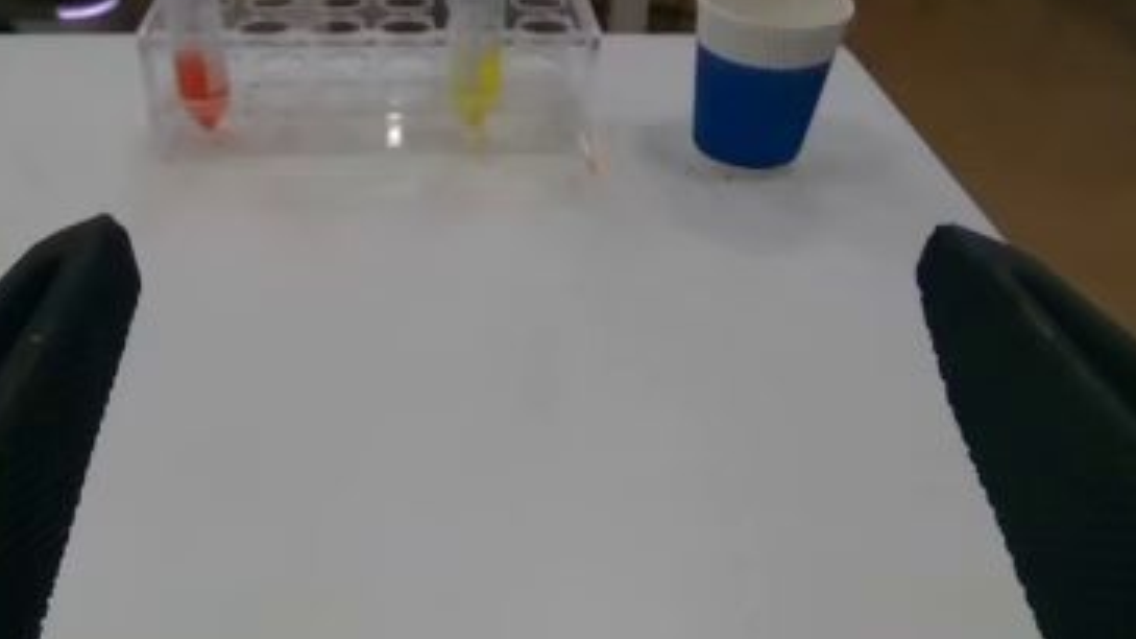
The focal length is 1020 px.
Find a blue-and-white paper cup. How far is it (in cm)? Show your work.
Position in the image: (743, 114)
Endpoints: (699, 68), (828, 72)
Size in the image = sqrt((828 - 699)^2 + (72 - 68)^2) = 129 px
True size: about 6.3 cm
Depth = focal length * true size / size in the image = 1020 * 6.3 / 129 = 49.8 cm
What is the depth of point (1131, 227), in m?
1.85
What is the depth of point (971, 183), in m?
1.97
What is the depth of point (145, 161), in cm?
56.2
